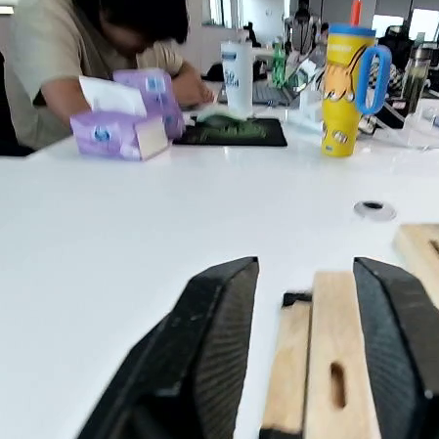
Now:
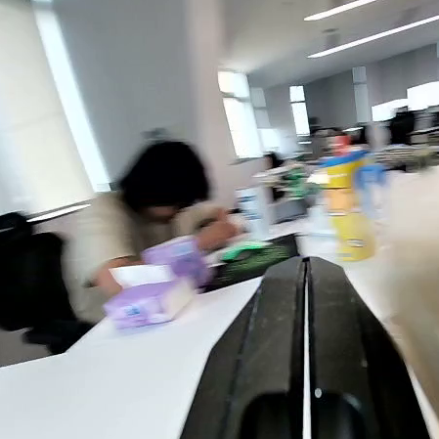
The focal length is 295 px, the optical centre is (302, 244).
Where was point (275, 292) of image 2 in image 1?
on the gripper
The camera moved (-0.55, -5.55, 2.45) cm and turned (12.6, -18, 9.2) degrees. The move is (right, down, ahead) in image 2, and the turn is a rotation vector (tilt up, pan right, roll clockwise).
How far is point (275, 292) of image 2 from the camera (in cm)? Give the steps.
In image 1: it moves with the camera, so can't triangulate
Depth by eye ≈ 7.1 cm
